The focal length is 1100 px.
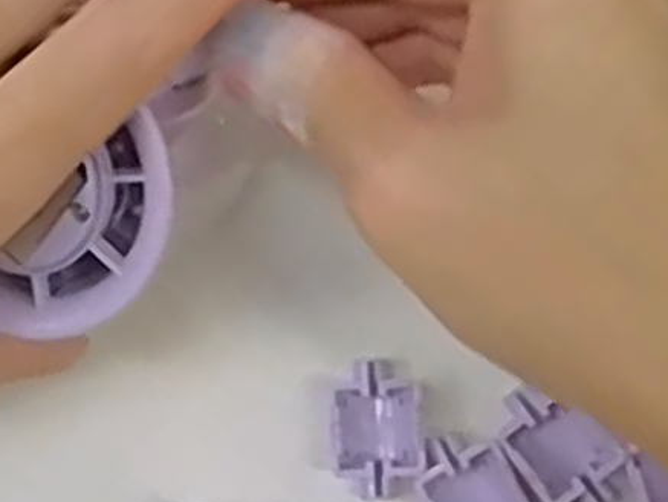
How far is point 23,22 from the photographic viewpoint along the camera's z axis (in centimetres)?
17.4

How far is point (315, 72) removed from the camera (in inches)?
7.22

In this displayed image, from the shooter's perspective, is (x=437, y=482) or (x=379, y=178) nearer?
(x=379, y=178)

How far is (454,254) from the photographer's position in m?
0.157

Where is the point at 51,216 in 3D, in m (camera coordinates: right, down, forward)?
(-0.050, -0.006, 0.191)

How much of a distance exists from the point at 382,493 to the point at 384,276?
0.048 m

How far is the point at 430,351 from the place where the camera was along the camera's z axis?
0.249m

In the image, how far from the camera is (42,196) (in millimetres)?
178

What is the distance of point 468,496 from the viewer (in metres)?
0.237

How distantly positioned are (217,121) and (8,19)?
2.61 inches

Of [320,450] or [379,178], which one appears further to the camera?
[320,450]

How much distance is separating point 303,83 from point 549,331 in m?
0.060

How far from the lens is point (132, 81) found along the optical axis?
17.2 cm

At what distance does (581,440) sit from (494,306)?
9.5 centimetres

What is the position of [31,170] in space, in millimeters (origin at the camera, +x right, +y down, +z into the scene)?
(-48, -13, 173)

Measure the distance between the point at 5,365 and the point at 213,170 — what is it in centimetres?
5.7

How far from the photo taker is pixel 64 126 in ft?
0.560

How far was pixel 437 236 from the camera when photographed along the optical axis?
6.20 inches

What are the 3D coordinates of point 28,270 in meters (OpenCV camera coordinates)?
(-0.055, 0.003, 0.196)
